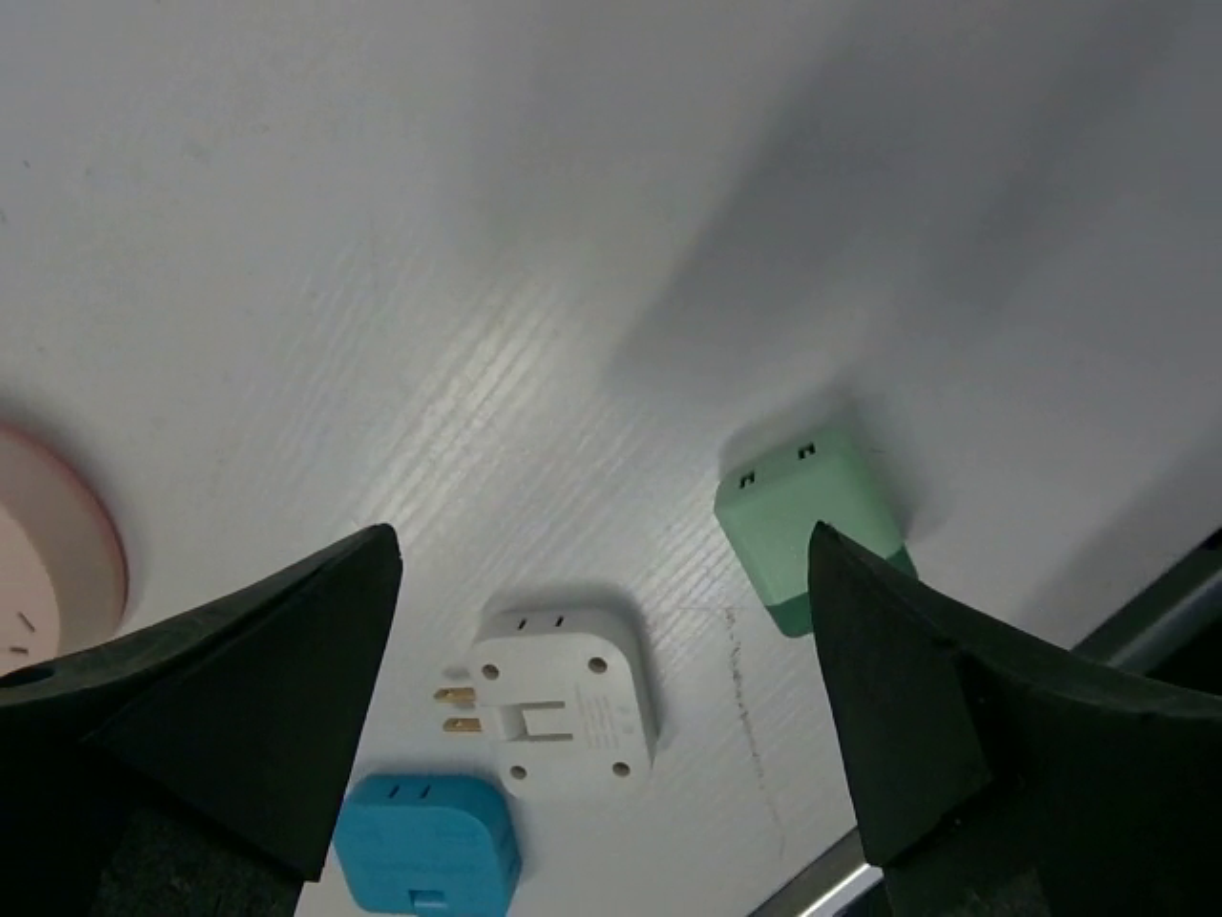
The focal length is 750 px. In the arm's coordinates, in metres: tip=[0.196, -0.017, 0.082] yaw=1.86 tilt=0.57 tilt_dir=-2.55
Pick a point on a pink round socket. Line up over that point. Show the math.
Pink round socket: pixel (62, 553)
Where the gripper would land: (660, 433)
Offset right in the picture ≈ -0.195 m
Offset up in the picture ≈ -0.044 m
Picture right, in the arm's axes = (cos(yaw), sin(yaw)) = (cos(1.86), sin(1.86)) = (-0.285, 0.958)
Picture up, in the arm's axes = (-sin(yaw), cos(yaw)) = (-0.958, -0.285)
Move = offset right × picture right + offset up × picture up = -0.195 × (-0.285, 0.958) + (-0.044) × (-0.958, -0.285) = (0.098, -0.174) m
Goal = tip + move = (0.196, -0.017) + (0.098, -0.174) = (0.294, -0.191) m
Distance to move = √(0.098² + (-0.174)²) = 0.200 m
Lined up before the move (within 0.02 m)? 0.200 ≥ 0.02, so no
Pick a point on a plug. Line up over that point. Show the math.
Plug: pixel (562, 705)
Where the gripper would land: (660, 433)
Offset right in the picture ≈ -0.028 m
Offset up in the picture ≈ -0.089 m
Picture right, in the arm's axes = (cos(yaw), sin(yaw)) = (cos(1.86), sin(1.86)) = (-0.285, 0.958)
Picture up, in the arm's axes = (-sin(yaw), cos(yaw)) = (-0.958, -0.285)
Move = offset right × picture right + offset up × picture up = -0.028 × (-0.285, 0.958) + (-0.089) × (-0.958, -0.285) = (0.093, -0.001) m
Goal = tip + move = (0.196, -0.017) + (0.093, -0.001) = (0.289, -0.018) m
Distance to move = √(0.093² + (-0.001)²) = 0.093 m
Lined up before the move (within 0.02 m)? 0.093 ≥ 0.02, so no
